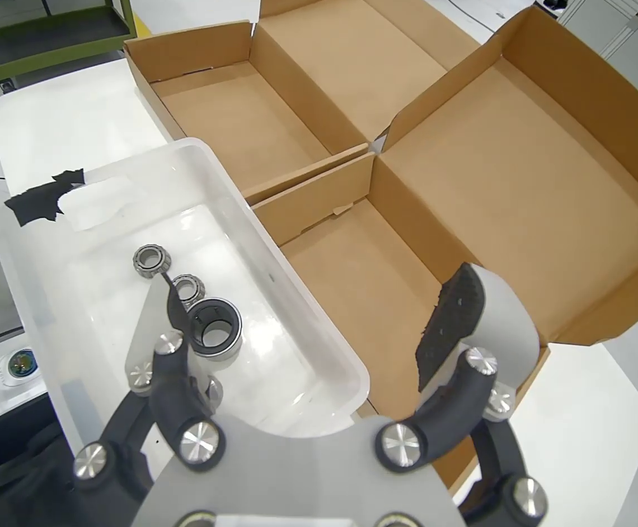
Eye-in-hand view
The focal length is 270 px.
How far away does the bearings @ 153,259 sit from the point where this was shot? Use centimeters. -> approx. 30.2 centimeters
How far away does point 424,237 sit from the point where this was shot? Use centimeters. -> approx. 36.5 centimeters
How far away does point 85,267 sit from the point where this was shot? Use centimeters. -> approx. 28.8 centimeters
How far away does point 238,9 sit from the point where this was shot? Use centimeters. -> approx. 154.6 centimeters
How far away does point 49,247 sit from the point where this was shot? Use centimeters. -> approx. 26.6 centimeters
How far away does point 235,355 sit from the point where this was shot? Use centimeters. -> approx. 28.9 centimeters
